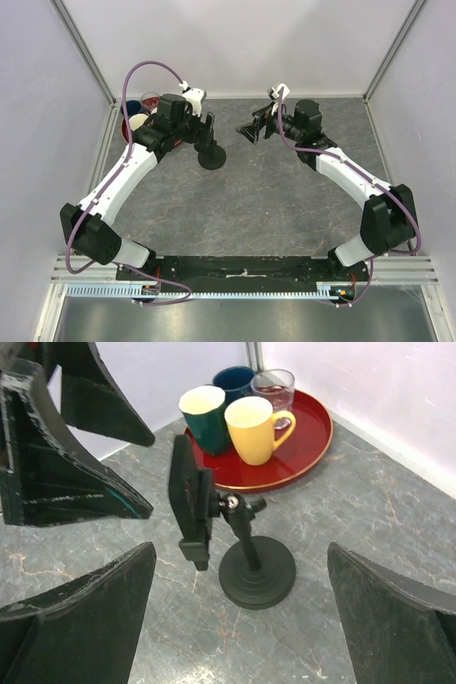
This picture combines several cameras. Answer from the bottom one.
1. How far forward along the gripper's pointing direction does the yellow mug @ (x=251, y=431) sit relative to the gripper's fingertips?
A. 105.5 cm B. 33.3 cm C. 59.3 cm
B
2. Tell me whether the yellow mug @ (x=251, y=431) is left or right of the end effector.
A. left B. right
B
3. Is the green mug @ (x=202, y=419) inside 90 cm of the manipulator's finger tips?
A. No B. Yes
B
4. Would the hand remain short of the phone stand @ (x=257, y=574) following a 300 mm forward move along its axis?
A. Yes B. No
B
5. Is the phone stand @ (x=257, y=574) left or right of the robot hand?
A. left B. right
B
